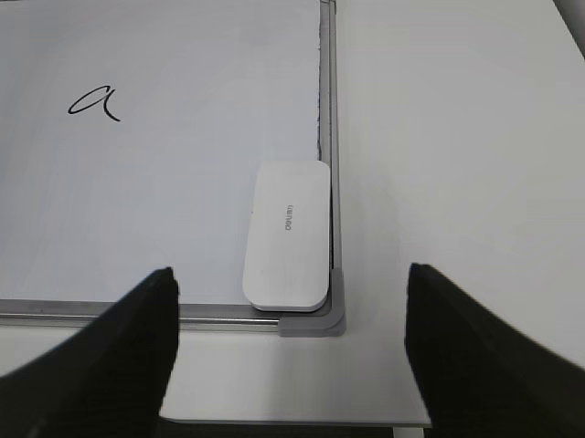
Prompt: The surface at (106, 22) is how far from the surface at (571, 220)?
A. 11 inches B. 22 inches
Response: B.

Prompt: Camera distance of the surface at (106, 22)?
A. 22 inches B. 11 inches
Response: A.

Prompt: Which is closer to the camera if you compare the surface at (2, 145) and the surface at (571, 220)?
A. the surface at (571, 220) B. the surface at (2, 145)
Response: A.

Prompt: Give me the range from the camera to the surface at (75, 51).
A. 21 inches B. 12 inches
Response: A.

